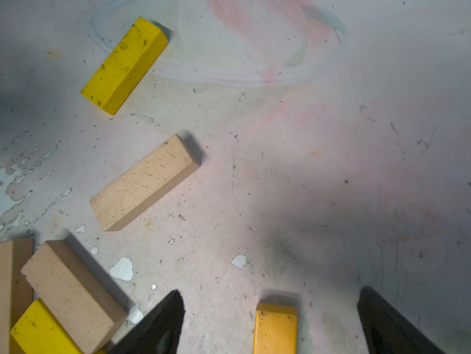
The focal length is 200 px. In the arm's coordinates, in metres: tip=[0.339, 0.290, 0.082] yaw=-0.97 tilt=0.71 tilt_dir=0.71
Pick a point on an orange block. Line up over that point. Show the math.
Orange block: at (275, 329)
Where the gripper would land: (273, 271)
Error right in the image ~ 0.002 m
Error up in the image ~ -0.033 m
Image right, in the arm's axes = (cos(yaw), sin(yaw)) = (cos(-0.97), sin(-0.97)) = (0.565, -0.825)
Image up, in the arm's axes = (-sin(yaw), cos(yaw)) = (0.825, 0.565)
Move = error right * image right + error up * image up = 0.002 * (0.565, -0.825) + (-0.033) * (0.825, 0.565) = (-0.026, -0.020) m
Goal = tip + move = (0.339, 0.290) + (-0.026, -0.020) = (0.313, 0.270) m
Distance to move = sqrt((-0.026)**2 + (-0.020)**2) = 0.033 m
Lined up before moving (within 0.02 m)? 0.033 >= 0.02, so no
